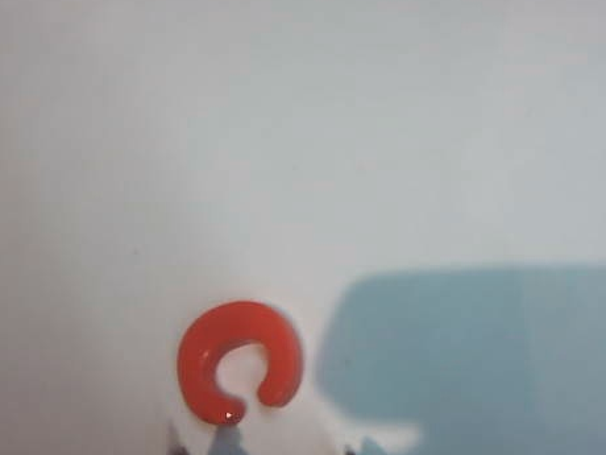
(1) Which one is farther, camera-wise: the spot at x=348, y=58 or the spot at x=439, y=447? Return JSON.
Solution: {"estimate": "spot at x=348, y=58"}
(2) Which one is farther, camera-wise: the spot at x=299, y=29 or the spot at x=381, y=318? Return JSON.
Solution: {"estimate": "spot at x=299, y=29"}
(3) Find the distance between the spot at x=518, y=95 and the camera. [inches] Return JSON.
Solution: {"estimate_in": 4.5}
